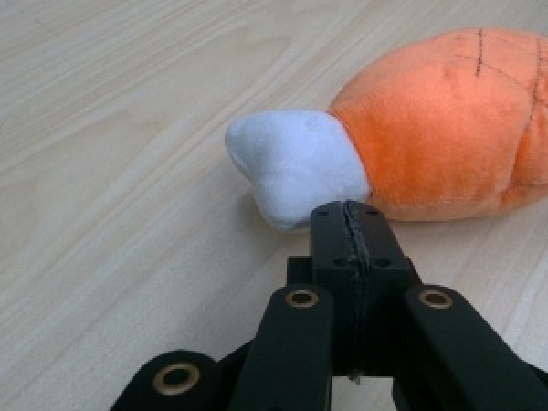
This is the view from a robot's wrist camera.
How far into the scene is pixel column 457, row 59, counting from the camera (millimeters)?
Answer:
119 millimeters
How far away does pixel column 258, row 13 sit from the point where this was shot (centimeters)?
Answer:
22 centimeters
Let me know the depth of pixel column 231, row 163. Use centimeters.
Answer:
17 centimeters
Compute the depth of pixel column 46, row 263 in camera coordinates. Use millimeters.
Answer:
148 millimeters
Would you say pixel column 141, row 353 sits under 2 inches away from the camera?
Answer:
No
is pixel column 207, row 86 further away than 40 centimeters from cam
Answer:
No
